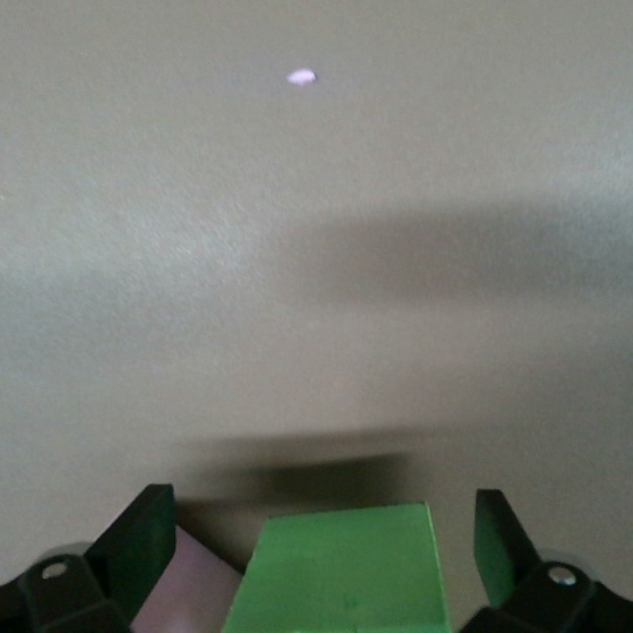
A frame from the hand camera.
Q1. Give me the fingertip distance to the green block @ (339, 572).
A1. roughly 1.8 cm

